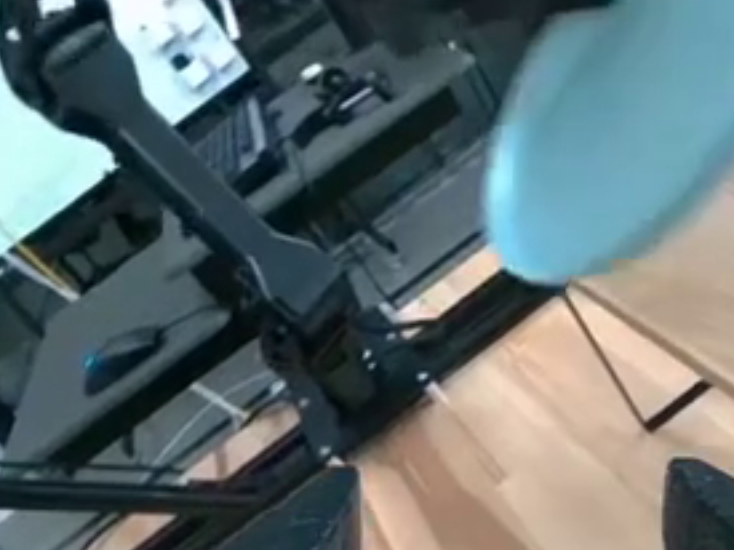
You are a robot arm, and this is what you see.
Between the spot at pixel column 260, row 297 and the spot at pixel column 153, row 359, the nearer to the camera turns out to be the spot at pixel column 260, row 297.
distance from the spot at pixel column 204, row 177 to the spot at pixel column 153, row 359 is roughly 48.2 centimetres
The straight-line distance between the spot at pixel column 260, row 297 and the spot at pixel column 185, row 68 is 275.0 centimetres.
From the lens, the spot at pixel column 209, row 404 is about 104.2 centimetres away.
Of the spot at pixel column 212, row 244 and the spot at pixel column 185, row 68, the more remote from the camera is the spot at pixel column 185, row 68.
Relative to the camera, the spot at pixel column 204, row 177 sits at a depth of 69.1 centimetres.
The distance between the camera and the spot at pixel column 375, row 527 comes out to 65.8 centimetres.
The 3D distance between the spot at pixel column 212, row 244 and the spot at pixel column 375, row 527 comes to 25.9 centimetres.
